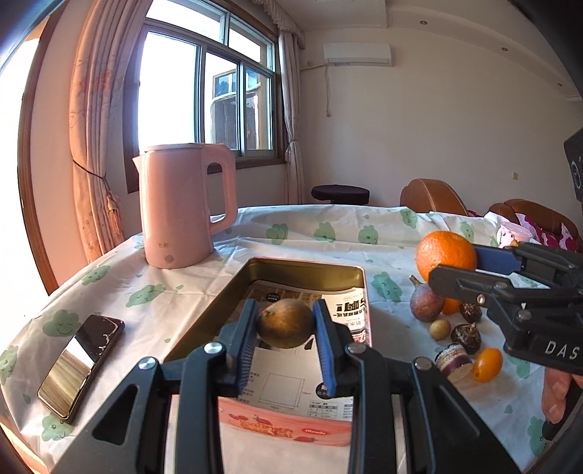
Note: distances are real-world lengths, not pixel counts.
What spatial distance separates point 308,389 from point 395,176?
2.601 meters

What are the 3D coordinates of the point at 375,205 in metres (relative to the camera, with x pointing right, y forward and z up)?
(1.073, 2.454, 0.516)

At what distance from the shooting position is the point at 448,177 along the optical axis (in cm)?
196.1

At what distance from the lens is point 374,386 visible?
0.186 ft

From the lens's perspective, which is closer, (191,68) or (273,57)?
(191,68)

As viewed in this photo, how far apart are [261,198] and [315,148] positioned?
1.035 meters

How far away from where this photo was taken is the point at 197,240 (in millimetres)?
378

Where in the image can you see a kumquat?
[487, 364]

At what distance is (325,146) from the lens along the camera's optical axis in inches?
94.60

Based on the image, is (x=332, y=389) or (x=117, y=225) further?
(x=117, y=225)

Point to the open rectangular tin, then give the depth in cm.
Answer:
(233, 288), 25.4 cm

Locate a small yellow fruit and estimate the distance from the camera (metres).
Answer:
(440, 329), 0.188 metres

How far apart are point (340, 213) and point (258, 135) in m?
1.908

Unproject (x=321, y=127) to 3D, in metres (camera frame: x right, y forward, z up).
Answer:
(0.429, 2.329, 1.445)

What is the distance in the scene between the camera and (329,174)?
2.519 m

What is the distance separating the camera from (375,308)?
25.7 centimetres

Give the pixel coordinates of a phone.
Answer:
[82, 363]

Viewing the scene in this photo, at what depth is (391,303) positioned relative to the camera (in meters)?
0.262

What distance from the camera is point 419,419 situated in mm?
42

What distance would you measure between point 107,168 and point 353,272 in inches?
39.43

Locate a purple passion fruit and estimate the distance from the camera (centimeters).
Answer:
(425,303), 20.9 centimeters

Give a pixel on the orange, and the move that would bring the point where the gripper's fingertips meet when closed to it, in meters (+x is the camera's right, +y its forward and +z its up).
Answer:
[445,255], offset (0.097, -0.021, 0.031)

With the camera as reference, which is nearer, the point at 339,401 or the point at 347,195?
the point at 339,401
